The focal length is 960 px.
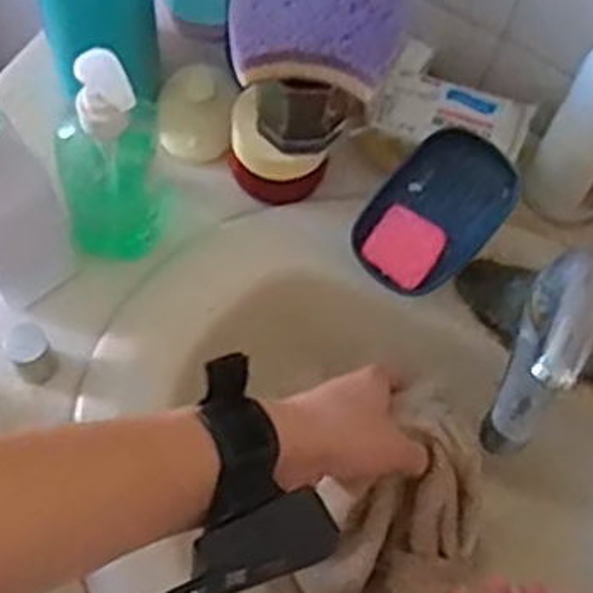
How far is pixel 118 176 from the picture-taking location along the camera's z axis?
2.071ft

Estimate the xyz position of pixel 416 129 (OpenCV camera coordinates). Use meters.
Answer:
(0.084, -0.117, 0.681)

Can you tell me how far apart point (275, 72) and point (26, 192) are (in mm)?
163

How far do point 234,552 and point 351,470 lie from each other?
0.325 feet

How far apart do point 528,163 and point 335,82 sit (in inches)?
8.03

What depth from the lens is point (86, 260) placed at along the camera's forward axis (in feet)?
2.205

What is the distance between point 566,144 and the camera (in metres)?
0.651

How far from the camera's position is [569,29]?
66.3 cm

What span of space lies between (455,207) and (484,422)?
147mm

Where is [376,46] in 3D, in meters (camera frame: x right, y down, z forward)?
(0.046, -0.145, 0.563)

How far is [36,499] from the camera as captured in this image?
1.231 ft

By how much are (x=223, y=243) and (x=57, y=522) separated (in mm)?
337

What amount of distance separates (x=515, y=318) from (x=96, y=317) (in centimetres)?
28.4

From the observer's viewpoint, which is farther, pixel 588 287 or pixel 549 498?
pixel 549 498

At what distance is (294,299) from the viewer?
0.674 meters

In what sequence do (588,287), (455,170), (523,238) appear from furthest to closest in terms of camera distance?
1. (523,238)
2. (455,170)
3. (588,287)

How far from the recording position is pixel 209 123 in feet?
2.333

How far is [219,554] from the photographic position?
1.437 feet

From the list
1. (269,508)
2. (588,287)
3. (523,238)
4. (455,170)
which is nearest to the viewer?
(269,508)

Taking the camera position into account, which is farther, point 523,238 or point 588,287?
point 523,238

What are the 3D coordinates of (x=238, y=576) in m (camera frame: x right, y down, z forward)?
(-0.027, 0.128, 0.439)

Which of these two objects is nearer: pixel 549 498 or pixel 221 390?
pixel 221 390

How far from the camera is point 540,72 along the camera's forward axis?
0.696 meters
